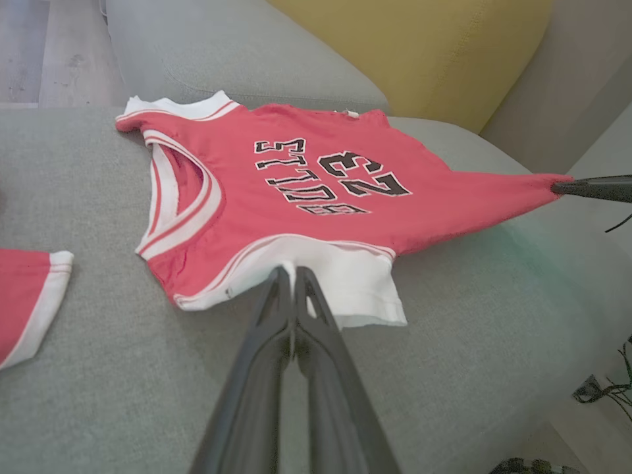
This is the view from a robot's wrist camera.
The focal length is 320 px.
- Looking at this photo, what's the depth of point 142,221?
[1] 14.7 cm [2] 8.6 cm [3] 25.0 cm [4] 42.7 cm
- 3
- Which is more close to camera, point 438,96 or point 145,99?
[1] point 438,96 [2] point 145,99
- 2
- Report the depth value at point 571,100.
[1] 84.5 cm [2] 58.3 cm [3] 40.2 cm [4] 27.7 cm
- 1
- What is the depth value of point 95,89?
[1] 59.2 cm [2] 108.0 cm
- 2
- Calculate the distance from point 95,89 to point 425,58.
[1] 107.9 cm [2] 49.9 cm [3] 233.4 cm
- 1
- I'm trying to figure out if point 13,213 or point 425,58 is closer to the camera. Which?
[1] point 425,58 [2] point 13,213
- 2
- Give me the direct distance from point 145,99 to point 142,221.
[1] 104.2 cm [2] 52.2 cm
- 2
